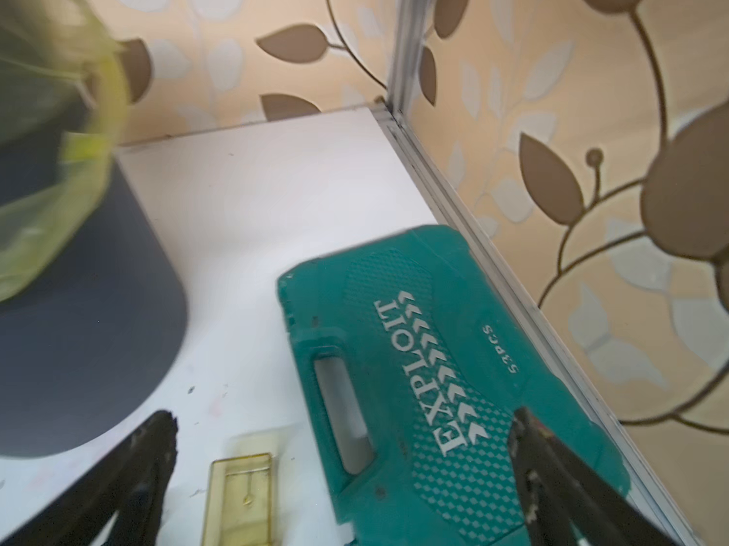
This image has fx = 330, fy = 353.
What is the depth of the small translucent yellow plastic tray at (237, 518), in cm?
25.4
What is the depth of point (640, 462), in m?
0.295
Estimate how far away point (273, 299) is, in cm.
35.5
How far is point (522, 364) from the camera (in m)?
0.262
